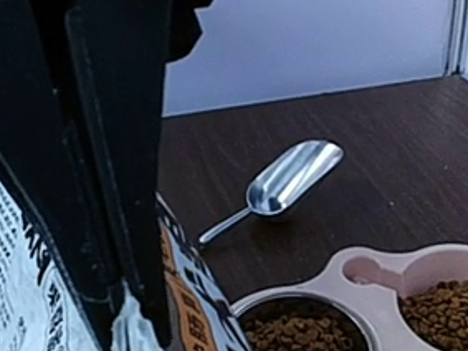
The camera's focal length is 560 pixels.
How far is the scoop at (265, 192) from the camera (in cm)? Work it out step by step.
Actual size ≈ 4.8 cm
Opposite edges: (254, 180), (285, 213)
Apparent size = √((285 − 254)² + (213 − 180)²) = 45 px
Depth = focal length × actual size ÷ apparent size = 560 × 4.8 ÷ 45 = 59.7 cm
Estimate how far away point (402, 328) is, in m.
0.385
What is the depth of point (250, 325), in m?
0.413
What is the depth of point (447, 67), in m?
0.914
